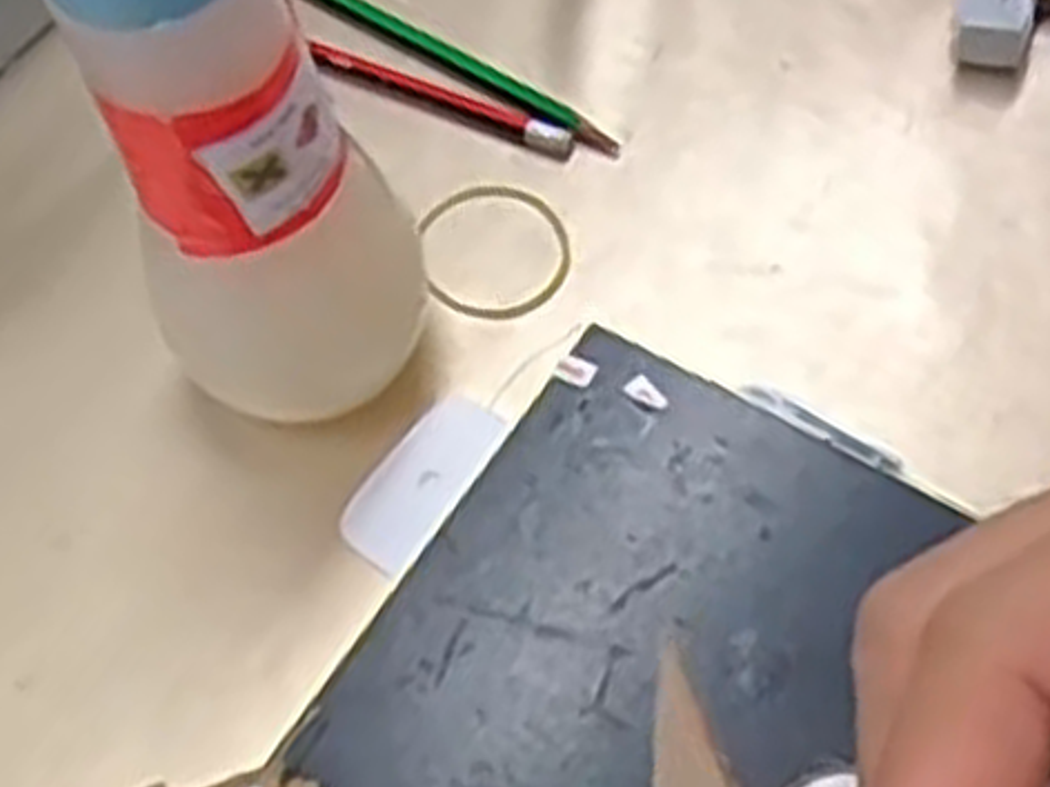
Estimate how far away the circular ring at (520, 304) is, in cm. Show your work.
Edges: (418, 232), (568, 232)
True size ≈ 4.4 cm
Size in pixels = 568 - 418 = 150 px
Focal length ≈ 1660 px
Depth = focal length × true size / size in pixels = 1660 × 4.4 / 150 = 48.7 cm
